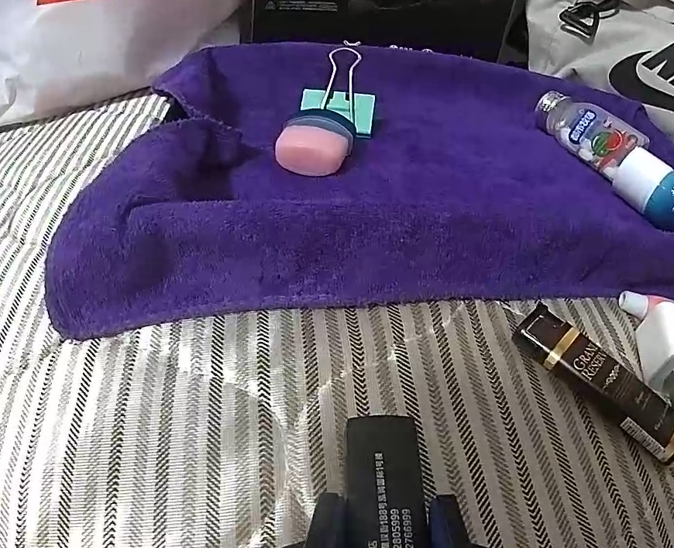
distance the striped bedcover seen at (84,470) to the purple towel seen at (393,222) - 5.0 inches
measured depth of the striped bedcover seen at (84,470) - 4.8 inches
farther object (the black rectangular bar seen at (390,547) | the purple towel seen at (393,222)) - the purple towel
